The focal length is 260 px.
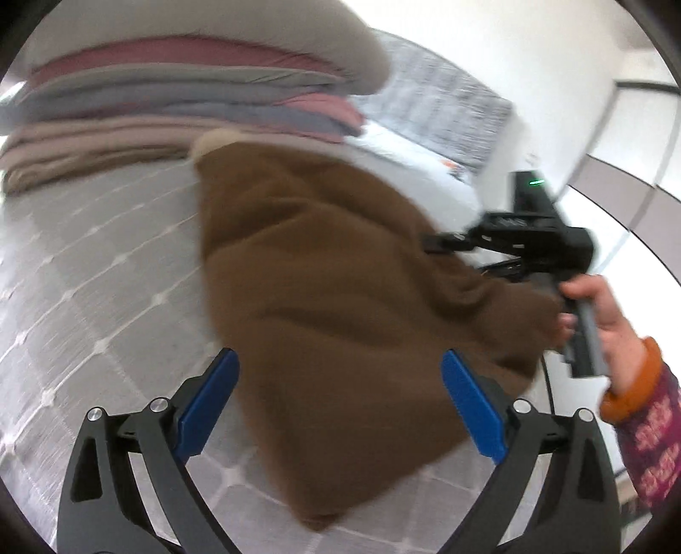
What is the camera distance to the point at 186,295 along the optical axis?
24.1 cm

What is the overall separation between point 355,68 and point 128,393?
74.8cm

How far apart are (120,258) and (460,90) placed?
1.99m

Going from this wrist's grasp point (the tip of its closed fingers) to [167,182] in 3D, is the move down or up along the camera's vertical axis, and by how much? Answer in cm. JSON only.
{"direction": "up", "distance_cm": 20.1}

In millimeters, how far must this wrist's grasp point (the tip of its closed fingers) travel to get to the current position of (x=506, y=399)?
82

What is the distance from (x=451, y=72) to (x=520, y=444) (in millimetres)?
2033

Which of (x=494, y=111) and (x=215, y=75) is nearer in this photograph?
(x=215, y=75)

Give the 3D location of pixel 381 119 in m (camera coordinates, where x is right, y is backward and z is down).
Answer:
(0.280, -1.507, -1.086)

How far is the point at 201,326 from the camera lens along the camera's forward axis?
0.23 metres

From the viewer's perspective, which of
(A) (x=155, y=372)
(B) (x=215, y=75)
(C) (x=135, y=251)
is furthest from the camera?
(B) (x=215, y=75)

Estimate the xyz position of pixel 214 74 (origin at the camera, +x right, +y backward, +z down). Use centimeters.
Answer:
(-24.8, -35.6, -41.2)

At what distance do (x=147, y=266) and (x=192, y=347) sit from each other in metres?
0.11

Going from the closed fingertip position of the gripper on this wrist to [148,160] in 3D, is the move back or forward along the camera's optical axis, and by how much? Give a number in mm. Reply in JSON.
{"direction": "forward", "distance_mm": 229}

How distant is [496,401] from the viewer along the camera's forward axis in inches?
2.91

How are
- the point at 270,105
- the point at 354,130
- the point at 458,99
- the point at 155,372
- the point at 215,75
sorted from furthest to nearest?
the point at 458,99 > the point at 354,130 > the point at 270,105 > the point at 215,75 > the point at 155,372

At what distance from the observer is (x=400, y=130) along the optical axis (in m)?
1.53

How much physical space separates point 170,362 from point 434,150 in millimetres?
1887

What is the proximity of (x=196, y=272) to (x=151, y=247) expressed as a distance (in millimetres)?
72

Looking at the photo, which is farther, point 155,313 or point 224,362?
point 155,313

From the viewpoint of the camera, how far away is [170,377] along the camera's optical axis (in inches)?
7.01

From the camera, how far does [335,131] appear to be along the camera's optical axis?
630mm

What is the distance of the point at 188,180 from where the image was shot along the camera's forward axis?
14.63 inches

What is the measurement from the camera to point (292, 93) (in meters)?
0.49

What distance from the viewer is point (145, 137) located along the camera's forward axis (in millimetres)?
334

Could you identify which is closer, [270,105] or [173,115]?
[173,115]

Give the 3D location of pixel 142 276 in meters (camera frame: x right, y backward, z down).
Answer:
(-0.210, -0.224, -0.006)

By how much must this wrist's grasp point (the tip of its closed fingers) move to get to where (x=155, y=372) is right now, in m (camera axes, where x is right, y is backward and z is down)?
(-0.155, -0.043, 0.041)
